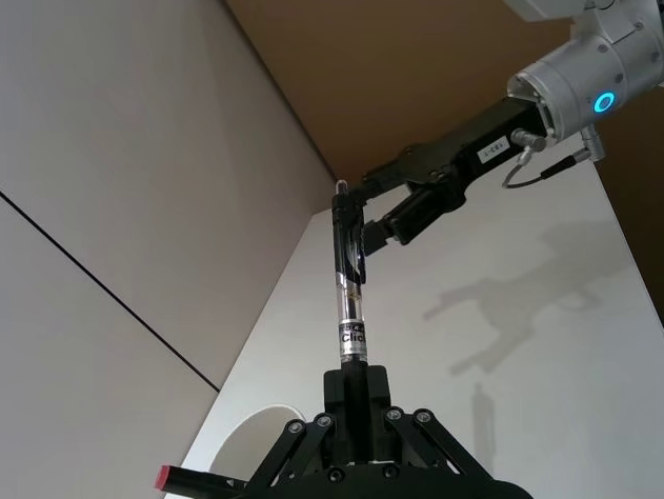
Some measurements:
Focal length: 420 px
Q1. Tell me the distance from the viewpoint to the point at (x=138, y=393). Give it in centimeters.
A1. 47.5

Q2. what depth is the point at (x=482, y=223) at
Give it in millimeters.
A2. 569

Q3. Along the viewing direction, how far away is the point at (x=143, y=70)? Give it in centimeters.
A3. 58.2

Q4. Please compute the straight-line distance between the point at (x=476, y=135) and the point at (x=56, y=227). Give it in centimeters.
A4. 43.3

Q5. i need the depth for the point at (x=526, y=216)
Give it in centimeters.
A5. 53.2

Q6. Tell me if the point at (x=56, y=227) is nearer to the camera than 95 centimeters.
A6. yes

